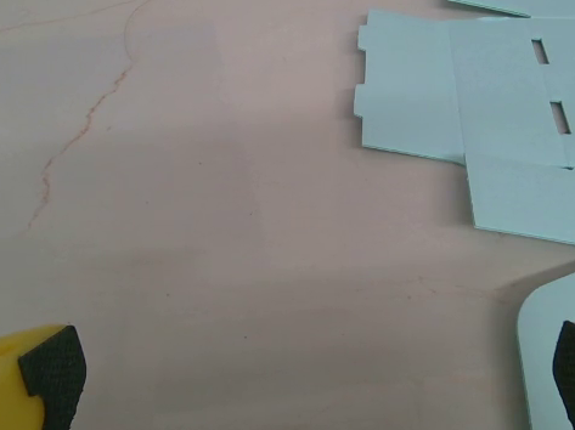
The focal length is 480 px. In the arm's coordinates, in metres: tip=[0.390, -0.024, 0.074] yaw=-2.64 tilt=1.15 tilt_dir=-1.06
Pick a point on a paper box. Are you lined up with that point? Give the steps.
Paper box: at (553, 123)
Spot straight below the gripper: (325, 422)
Error right in the image ≈ 0.102 m
Error up in the image ≈ 0.115 m
Image right, in the arm's axes = (cos(yaw), sin(yaw)) = (cos(-2.64), sin(-2.64)) = (-0.877, -0.481)
Image up, in the arm's axes = (-sin(yaw), cos(yaw)) = (0.481, -0.877)
Move = error right × image right + error up × image up = 0.102 × (-0.877, -0.481) + 0.115 × (0.481, -0.877) = (-0.034, -0.150) m
New position = tip + move = (0.390, -0.024) + (-0.034, -0.150) = (0.356, -0.174) m
Length of the move = √((-0.034)² + (-0.150)²) = 0.154 m
Lined up (within 0.02 m)? 0.154 ≥ 0.02, so no
